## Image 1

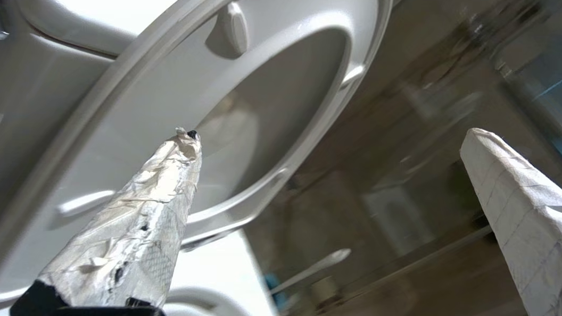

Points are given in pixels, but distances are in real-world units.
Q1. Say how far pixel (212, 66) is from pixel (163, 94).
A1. 4.6 centimeters.

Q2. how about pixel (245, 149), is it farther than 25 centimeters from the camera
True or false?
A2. True.

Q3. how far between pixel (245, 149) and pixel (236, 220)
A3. 16.4 centimeters.

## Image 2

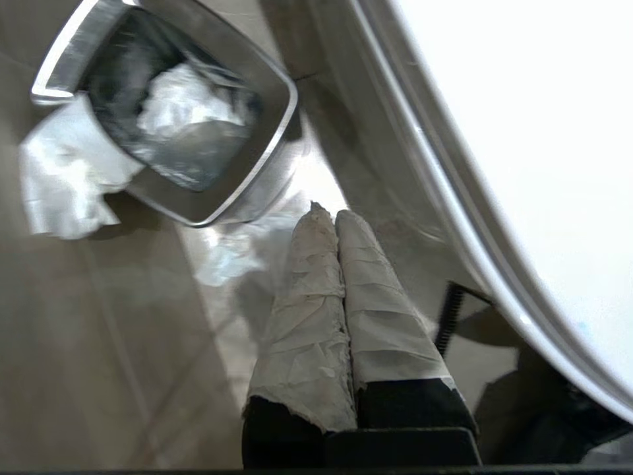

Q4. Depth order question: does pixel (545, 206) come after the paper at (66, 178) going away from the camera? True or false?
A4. False.

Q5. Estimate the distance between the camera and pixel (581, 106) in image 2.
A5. 23.5 centimeters.

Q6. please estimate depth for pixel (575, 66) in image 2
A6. 23.4 centimeters.

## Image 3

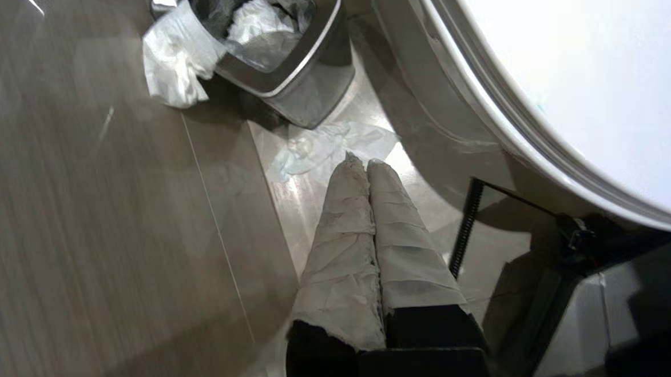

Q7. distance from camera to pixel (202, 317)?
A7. 36.4 centimeters.

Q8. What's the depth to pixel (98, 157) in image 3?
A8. 30.4 centimeters.

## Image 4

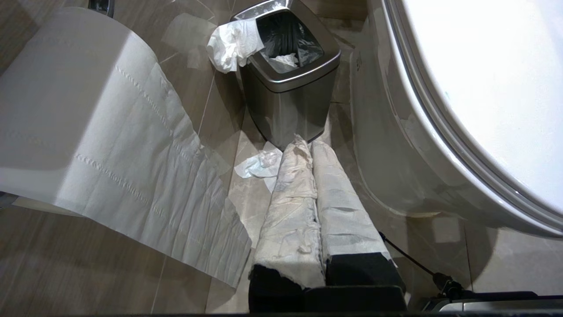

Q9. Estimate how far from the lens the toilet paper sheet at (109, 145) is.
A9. 14.6 centimeters.

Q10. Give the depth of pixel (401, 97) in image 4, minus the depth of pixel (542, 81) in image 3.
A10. 11.8 centimeters.

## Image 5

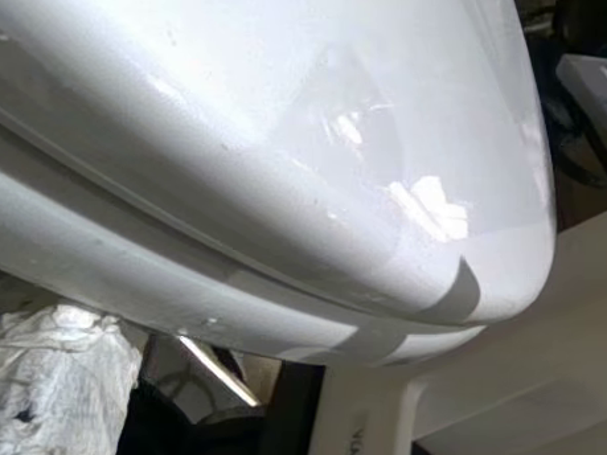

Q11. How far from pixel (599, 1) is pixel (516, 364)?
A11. 31.2 centimeters.

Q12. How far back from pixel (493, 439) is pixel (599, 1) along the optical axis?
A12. 17.9 centimeters.

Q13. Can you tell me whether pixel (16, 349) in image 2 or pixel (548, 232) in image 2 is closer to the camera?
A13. Pixel (548, 232) in image 2.

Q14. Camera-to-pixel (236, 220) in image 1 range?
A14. 60.3 centimeters.

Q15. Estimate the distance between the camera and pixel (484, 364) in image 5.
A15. 37.6 centimeters.

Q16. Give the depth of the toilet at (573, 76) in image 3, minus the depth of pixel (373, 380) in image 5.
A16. -13.2 centimeters.

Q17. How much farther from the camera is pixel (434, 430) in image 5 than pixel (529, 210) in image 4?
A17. 9.0 centimeters.

